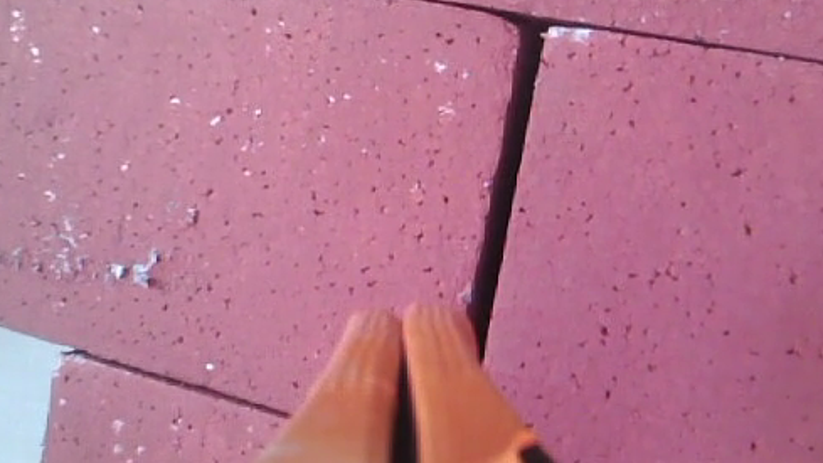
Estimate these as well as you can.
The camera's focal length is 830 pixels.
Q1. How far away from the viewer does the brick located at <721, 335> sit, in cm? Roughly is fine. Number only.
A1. 21

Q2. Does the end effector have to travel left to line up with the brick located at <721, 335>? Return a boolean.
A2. false

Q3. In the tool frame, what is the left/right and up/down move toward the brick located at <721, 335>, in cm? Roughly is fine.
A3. right by 8; down by 4

